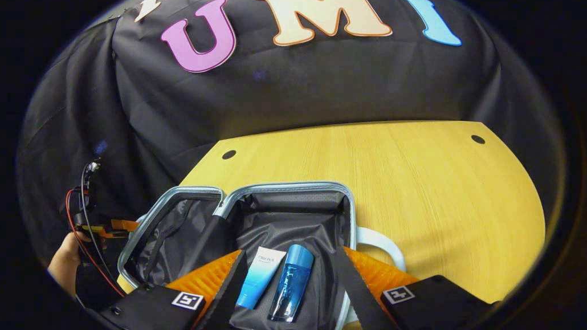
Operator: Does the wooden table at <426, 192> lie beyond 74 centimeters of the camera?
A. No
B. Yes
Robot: A. No
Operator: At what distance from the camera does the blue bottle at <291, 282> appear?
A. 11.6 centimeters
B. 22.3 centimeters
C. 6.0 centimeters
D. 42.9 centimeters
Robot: B. 22.3 centimeters
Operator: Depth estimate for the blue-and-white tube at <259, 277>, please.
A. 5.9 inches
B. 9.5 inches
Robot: B. 9.5 inches
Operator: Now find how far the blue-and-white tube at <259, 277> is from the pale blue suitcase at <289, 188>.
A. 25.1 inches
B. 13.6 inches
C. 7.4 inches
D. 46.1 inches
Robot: C. 7.4 inches
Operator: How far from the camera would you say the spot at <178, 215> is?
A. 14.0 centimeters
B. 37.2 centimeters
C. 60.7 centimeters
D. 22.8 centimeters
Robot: B. 37.2 centimeters
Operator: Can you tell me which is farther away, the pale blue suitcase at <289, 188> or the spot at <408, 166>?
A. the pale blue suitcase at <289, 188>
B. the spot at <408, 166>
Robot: B. the spot at <408, 166>
